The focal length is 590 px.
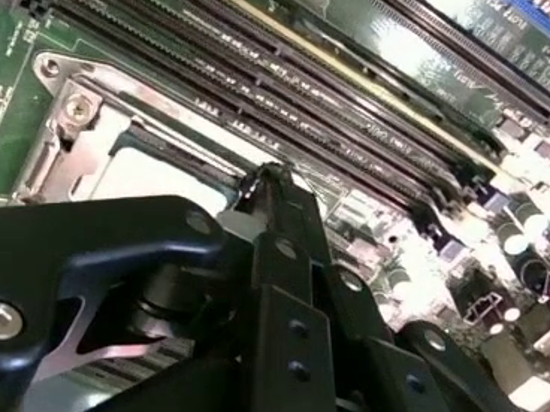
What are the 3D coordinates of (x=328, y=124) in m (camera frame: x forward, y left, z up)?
(0.187, -0.016, 0.025)

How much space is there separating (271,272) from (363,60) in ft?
0.30

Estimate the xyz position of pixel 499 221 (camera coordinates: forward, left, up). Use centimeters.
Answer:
(21.3, -7.9, -0.6)

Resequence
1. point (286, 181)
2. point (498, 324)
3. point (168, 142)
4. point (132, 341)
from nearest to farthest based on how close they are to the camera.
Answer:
point (132, 341) → point (286, 181) → point (168, 142) → point (498, 324)

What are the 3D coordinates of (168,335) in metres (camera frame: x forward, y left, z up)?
(0.110, 0.020, -0.025)

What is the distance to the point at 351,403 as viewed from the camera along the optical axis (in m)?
0.10

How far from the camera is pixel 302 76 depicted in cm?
17.8

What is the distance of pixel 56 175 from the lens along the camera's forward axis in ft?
0.61

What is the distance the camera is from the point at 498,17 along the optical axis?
17.7 centimetres

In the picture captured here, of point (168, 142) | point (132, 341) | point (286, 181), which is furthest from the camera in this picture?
point (168, 142)

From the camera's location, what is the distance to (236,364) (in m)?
0.09

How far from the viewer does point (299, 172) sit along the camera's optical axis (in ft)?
0.64

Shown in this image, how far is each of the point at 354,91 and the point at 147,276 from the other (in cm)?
10.1

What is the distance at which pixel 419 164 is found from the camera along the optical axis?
19.7 centimetres

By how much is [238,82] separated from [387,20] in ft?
0.15

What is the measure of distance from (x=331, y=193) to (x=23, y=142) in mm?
101

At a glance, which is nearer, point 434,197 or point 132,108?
point 132,108

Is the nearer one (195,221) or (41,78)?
(195,221)

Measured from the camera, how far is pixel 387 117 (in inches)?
7.38

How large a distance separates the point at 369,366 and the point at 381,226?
0.386 ft

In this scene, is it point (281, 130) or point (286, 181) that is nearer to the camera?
point (286, 181)

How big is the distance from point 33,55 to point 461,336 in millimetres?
188

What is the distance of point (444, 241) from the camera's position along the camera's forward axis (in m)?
0.20
